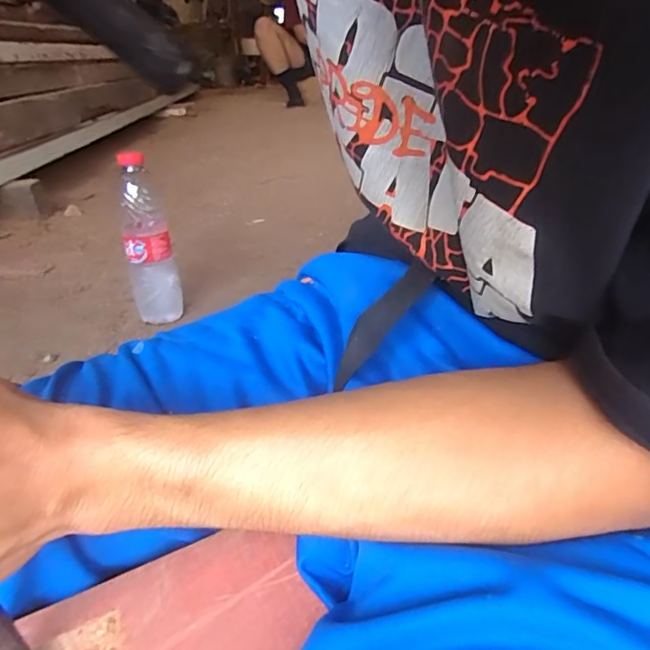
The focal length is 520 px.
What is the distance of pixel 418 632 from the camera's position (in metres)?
0.183

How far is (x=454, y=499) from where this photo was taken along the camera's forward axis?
0.192 m

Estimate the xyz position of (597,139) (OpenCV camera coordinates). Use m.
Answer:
(0.075, -0.051, 0.141)

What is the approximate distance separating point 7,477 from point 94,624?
129mm

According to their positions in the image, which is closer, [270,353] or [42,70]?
[270,353]

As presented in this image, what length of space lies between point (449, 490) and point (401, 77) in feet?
0.570

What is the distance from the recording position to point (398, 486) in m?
0.197

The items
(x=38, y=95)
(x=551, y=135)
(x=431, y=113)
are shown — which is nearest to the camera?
(x=551, y=135)

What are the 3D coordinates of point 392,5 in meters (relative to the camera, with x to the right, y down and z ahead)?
(0.028, -0.133, 0.215)

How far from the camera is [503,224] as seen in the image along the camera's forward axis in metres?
0.184

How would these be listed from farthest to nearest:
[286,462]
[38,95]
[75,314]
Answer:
[38,95] → [75,314] → [286,462]

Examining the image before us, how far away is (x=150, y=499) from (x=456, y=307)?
17.8 centimetres

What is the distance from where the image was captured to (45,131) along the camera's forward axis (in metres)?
1.425

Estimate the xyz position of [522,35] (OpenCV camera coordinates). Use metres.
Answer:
(0.057, -0.083, 0.147)

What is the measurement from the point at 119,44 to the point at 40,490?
9.14 inches

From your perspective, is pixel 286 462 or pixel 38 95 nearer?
pixel 286 462

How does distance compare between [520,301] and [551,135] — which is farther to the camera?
[520,301]

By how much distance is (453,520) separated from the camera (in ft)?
0.638

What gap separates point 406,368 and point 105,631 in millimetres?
214

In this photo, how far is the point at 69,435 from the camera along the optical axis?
0.212 m

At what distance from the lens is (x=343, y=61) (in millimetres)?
228

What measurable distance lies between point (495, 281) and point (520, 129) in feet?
0.216

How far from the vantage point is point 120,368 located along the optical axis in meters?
0.356
